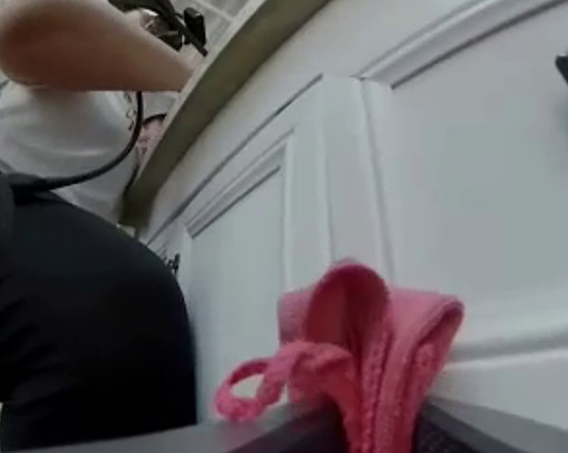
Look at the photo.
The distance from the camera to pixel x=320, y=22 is 22.2 centimeters.
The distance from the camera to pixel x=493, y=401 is 6.9 centimeters.
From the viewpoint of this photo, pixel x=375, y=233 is 12.5 centimeters away.
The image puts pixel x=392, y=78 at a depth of 13.9 centimeters.
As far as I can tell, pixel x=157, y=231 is 49.1 centimeters from the camera.
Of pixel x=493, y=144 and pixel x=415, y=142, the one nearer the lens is pixel x=493, y=144.
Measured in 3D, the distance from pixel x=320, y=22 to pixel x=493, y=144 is 19.8 centimeters.
